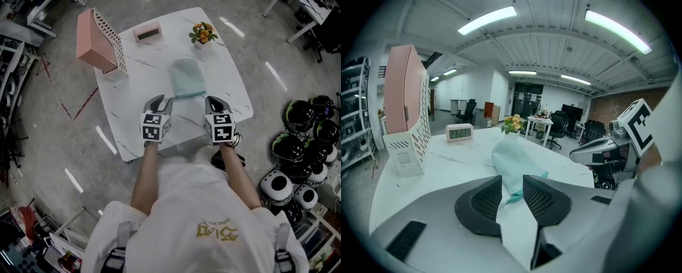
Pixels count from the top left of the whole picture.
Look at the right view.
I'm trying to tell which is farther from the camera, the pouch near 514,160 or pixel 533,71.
pixel 533,71
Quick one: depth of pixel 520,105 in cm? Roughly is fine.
approx. 463 centimetres
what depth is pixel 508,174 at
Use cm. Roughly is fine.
approx. 20 centimetres
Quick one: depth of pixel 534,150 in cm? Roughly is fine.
approx. 40 centimetres
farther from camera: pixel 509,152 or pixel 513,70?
pixel 513,70
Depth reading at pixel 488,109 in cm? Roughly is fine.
approx. 312 centimetres
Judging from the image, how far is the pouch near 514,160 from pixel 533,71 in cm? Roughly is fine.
approx. 353 centimetres
